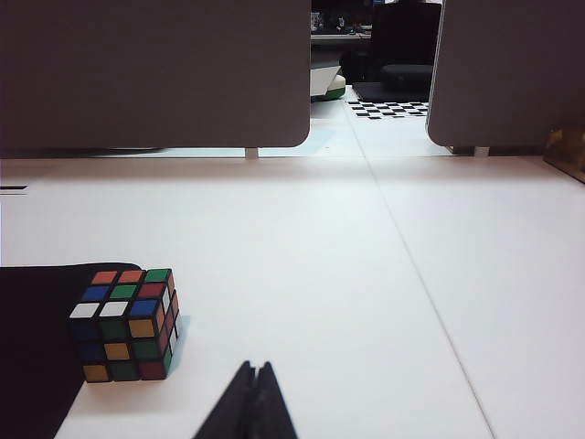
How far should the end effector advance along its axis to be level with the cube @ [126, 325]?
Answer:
13.4 cm or so.
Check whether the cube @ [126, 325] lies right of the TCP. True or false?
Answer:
False
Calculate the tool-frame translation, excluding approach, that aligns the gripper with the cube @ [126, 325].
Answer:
You'd move 10.7 cm left and 12.3 cm down.
